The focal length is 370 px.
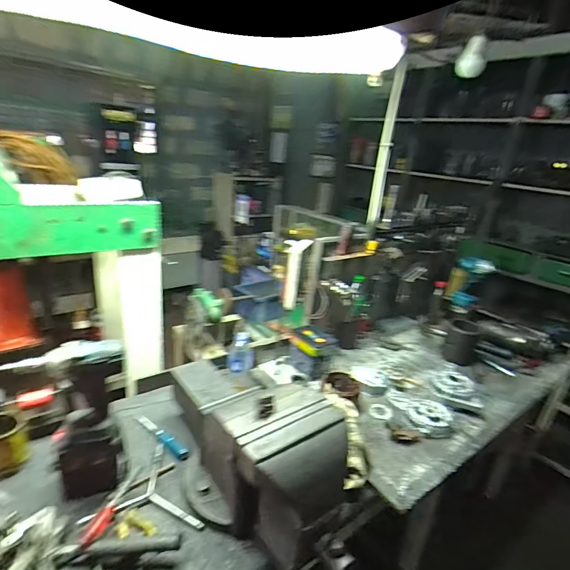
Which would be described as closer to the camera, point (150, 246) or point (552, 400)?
point (150, 246)

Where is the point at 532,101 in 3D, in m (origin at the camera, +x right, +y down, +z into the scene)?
(1.464, -1.086, 2.281)

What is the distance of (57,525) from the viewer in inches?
25.30

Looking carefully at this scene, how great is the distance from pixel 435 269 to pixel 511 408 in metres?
0.68

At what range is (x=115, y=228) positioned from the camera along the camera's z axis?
3.167ft

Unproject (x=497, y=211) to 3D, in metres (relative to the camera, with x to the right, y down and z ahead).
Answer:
(1.396, -0.484, 2.496)

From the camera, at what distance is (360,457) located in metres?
0.81

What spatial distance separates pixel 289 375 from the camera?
3.840 feet

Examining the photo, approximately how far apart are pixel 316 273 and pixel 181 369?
528 millimetres

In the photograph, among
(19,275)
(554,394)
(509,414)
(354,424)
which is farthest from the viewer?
(554,394)

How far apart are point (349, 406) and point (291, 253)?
0.42 meters

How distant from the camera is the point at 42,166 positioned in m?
1.09

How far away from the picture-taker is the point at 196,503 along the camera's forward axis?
723 mm

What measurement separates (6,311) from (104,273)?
0.36 m

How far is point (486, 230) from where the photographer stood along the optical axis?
2.55m

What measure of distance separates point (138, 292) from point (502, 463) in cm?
212.7

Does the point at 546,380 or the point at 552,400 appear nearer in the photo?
the point at 546,380

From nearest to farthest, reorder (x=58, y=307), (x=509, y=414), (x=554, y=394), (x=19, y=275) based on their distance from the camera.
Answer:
1. (x=19, y=275)
2. (x=509, y=414)
3. (x=58, y=307)
4. (x=554, y=394)

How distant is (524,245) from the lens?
7.597 ft

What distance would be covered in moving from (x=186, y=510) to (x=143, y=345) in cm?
53.0

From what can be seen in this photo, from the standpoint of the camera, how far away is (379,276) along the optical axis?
140.4 centimetres

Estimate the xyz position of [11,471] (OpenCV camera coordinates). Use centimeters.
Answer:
(-58.9, 40.1, 75.0)

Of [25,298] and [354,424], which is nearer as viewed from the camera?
[354,424]
